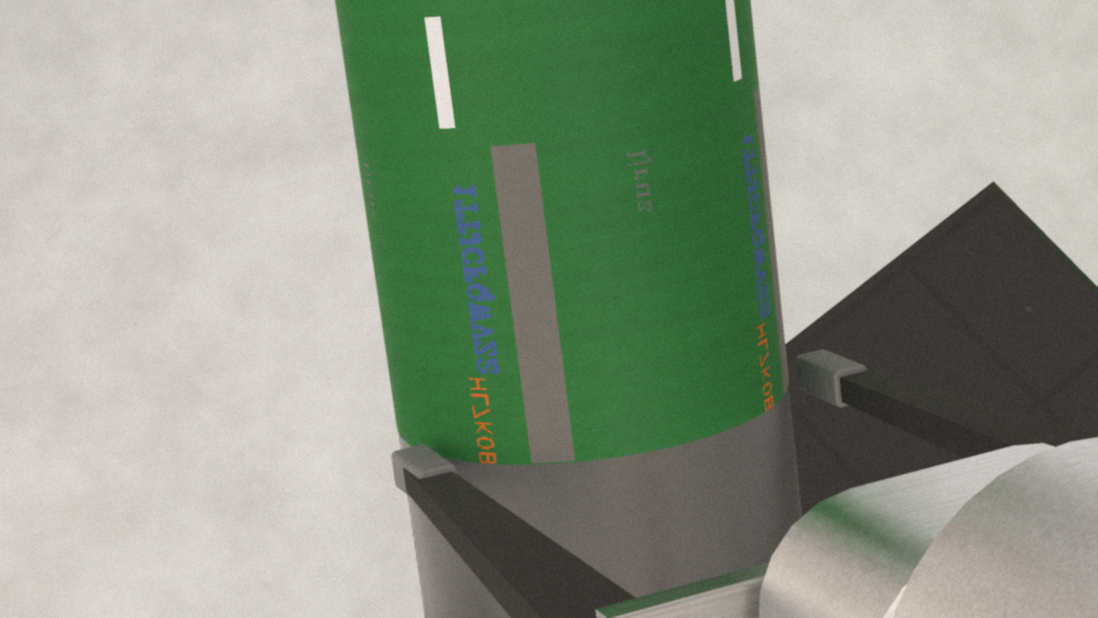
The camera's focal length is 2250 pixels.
**Question:** Is point (392,110) less than 0.2 metres out from the lens? Yes or no?
**Answer:** no

**Question:** Let me know the depth of point (502,472).
**Answer:** 0.47 metres

**Question:** Next, the distance between point (75,73) and point (416,590).
**Answer:** 0.43 metres

**Question:** Could you check if point (75,73) is closer to the camera than 3 metres? Yes or no?
**Answer:** yes

**Question:** Find the distance between point (502,472) and point (771,312).
**Answer:** 0.07 metres

**Question:** Report the depth value at point (347,145).
**Answer:** 1.49 metres

